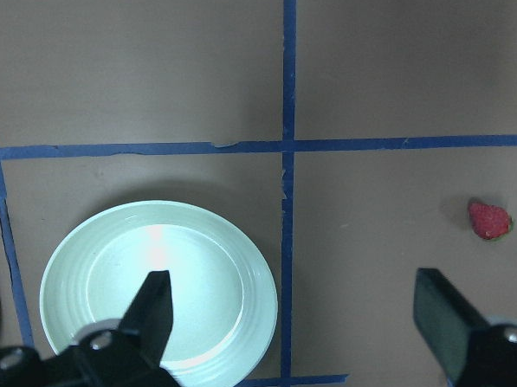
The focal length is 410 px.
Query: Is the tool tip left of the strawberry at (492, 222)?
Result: Yes
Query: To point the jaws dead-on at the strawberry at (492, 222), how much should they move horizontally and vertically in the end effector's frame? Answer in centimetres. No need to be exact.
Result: It's 18 cm to the right and 3 cm down.
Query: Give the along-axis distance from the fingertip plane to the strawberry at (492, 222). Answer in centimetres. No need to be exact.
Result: 18 cm ahead.
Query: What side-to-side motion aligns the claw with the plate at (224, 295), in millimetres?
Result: It comes to 50 mm to the left.
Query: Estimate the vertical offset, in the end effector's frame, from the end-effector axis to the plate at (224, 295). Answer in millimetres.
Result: The TCP, moving up or down in the gripper's frame to center on the plate at (224, 295), needs to go 103 mm down.
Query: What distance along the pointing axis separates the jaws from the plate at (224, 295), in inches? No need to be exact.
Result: That'd be 7 in.
